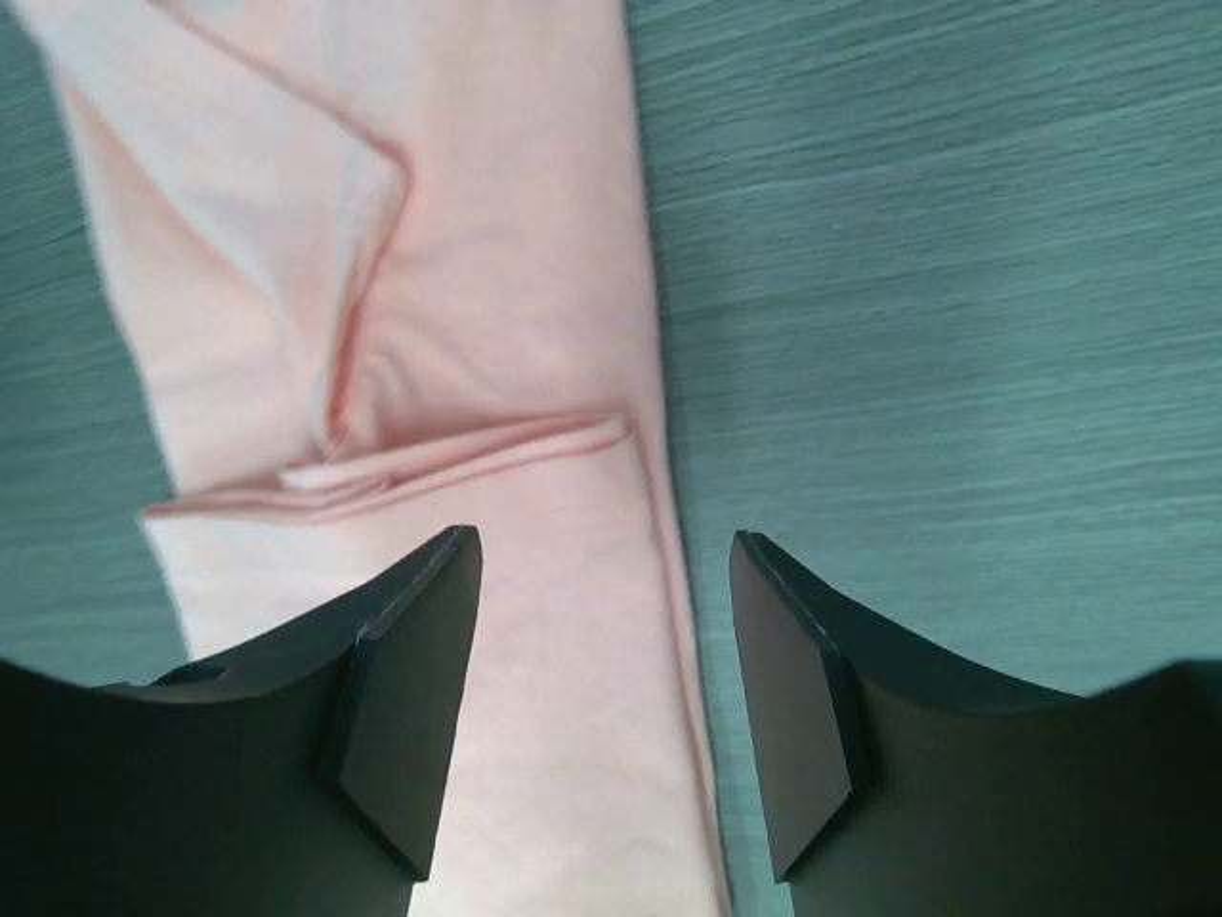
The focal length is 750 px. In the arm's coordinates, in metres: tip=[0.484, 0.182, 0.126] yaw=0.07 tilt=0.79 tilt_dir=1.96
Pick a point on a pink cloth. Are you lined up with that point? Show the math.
Pink cloth: at (371, 237)
Spot straight below the gripper: (698, 472)
Error right in the picture: about -0.113 m
Error up in the picture: about 0.078 m
Picture right, in the arm's axes = (cos(yaw), sin(yaw)) = (cos(0.07), sin(0.07)) = (0.998, 0.070)
Picture up, in the arm's axes = (-sin(yaw), cos(yaw)) = (-0.070, 0.998)
Move = error right * picture right + error up * picture up = -0.113 * (0.998, 0.070) + 0.078 * (-0.070, 0.998) = (-0.118, 0.070) m
New position = tip + move = (0.484, 0.182) + (-0.118, 0.070) = (0.366, 0.252) m
Distance to move = sqrt((-0.118)^2 + 0.070^2) = 0.137 m
Lined up (within 0.02 m)? 0.137 >= 0.02, so no
